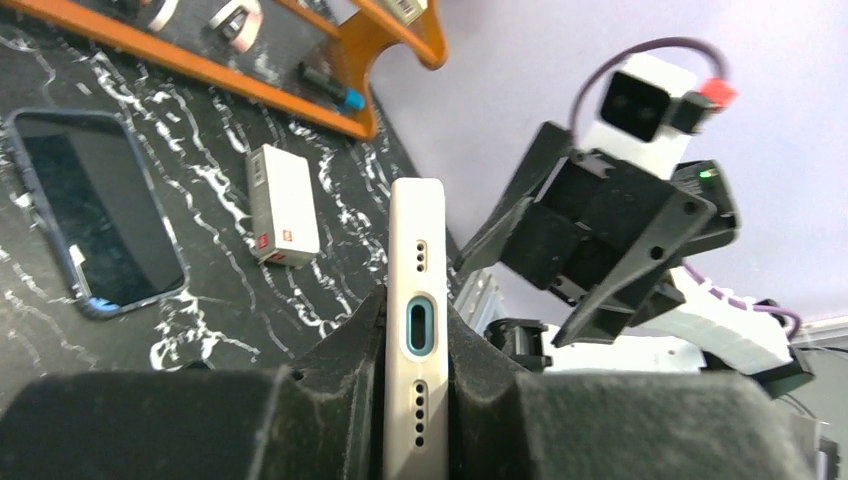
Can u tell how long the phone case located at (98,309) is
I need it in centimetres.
15.2 cm
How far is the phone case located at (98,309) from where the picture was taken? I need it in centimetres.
28.5 cm
